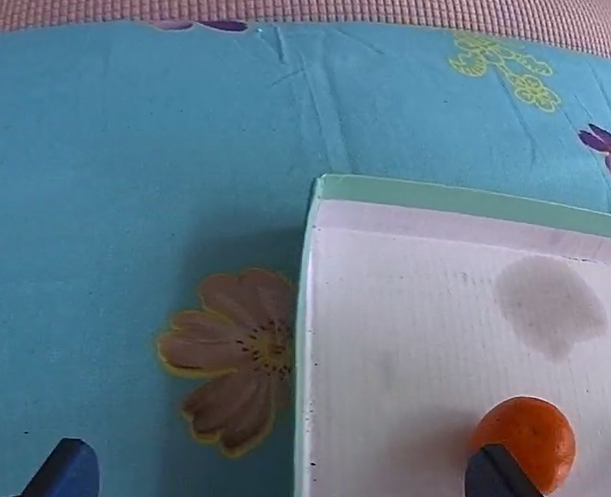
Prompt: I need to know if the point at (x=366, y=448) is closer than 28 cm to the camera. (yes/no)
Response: yes

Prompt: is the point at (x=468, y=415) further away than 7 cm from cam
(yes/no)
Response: yes

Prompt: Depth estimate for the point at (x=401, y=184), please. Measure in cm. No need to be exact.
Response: 20 cm

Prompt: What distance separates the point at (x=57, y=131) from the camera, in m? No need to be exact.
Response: 0.23 m

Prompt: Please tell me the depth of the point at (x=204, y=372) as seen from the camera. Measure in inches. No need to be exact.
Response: 7 in

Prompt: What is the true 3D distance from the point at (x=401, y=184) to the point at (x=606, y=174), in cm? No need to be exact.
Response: 16 cm

